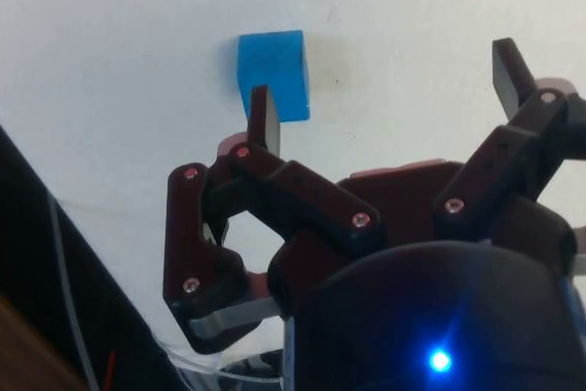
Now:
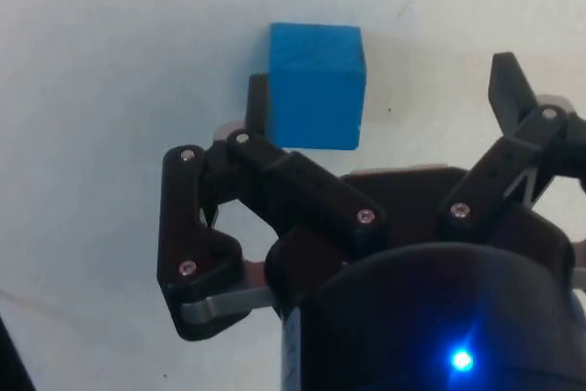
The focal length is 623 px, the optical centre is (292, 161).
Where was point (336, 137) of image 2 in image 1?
[292, 113]
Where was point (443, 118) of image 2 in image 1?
[377, 82]
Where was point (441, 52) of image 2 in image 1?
[364, 39]
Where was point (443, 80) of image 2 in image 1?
[370, 57]
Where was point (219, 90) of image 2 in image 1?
[212, 83]
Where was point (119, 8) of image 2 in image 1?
[132, 41]
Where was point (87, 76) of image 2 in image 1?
[120, 86]
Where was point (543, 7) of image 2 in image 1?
[430, 0]
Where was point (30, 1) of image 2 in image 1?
[72, 44]
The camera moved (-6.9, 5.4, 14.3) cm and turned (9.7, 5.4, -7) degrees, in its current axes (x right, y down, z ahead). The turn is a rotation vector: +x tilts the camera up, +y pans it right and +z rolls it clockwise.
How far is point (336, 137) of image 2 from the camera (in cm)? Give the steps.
Same point in image 1: (292, 113)
Lens distortion: small
With the camera's turn undone = (292, 113) rotated by (-9.7, -5.4, 7) degrees = (232, 215)
Disparity in x = 232 - 336 = -104 px
Pixels from centre = 232 - 292 = -60 px
Depth = (focal length · move right - pixels from centre · move ahead) / disparity = (623 · (-6.9) - (-60) · 14.3) / (-104) = (-4298.7 - (-858)) / (-104) = -3440.7 / (-104) = 33.1 cm
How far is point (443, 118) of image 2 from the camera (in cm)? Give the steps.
Same point in image 1: (377, 82)
Lens distortion: small
With the camera's turn undone = (377, 82) rotated by (-9.7, -5.4, 7) degrees = (320, 195)
Disparity in x = 320 - 443 = -123 px
Pixels from centre = 320 - 292 = 28 px
Depth = (focal length · move right - pixels from centre · move ahead) / disparity = (623 · (-6.9) - 28 · 14.3) / (-123) = (-4298.7 - 400.4) / (-123) = -4699.1 / (-123) = 38.2 cm
